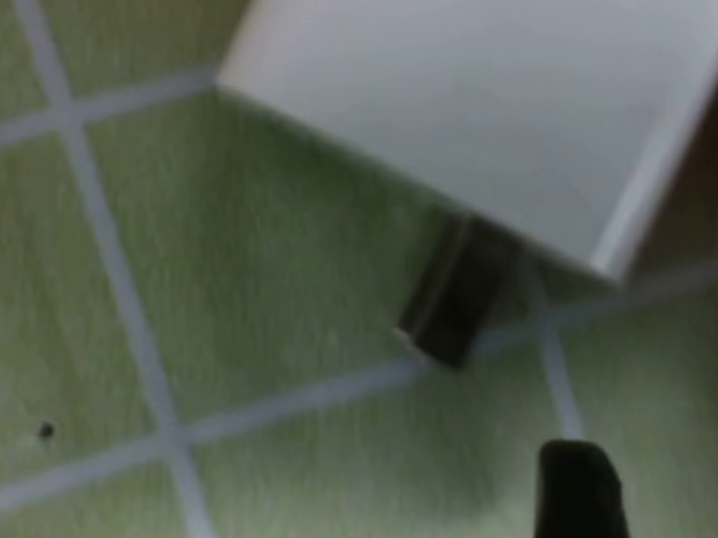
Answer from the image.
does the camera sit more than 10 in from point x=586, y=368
no

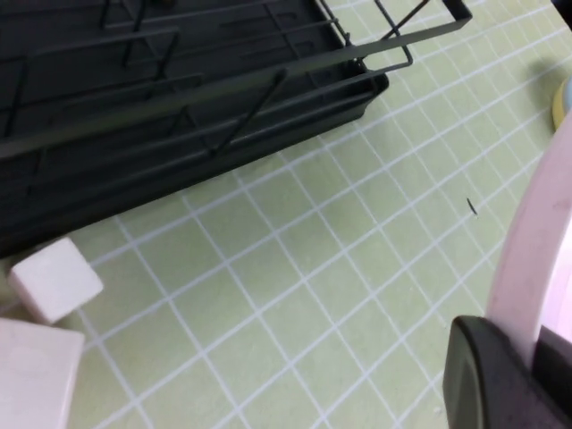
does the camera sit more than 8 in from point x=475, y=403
no

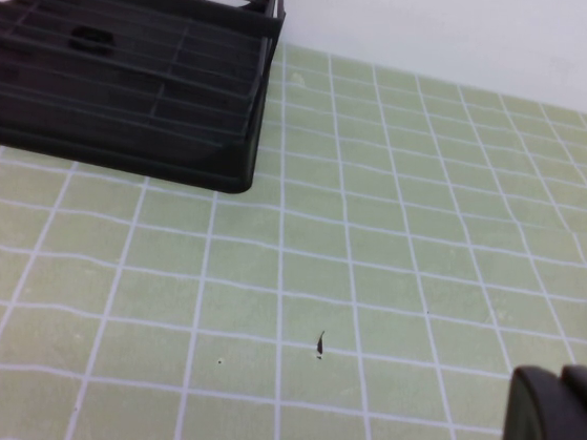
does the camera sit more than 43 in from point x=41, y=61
no

